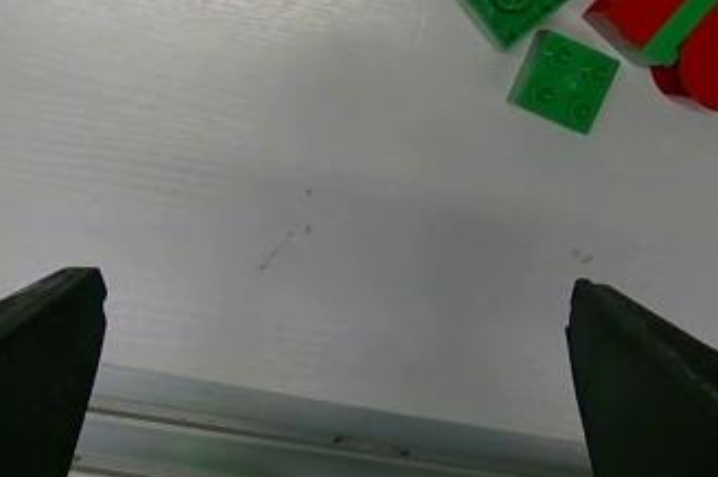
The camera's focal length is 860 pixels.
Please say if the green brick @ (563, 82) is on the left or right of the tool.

right

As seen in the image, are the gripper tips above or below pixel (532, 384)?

above

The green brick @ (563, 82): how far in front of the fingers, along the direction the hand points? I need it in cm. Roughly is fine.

16

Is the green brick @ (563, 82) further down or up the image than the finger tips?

up

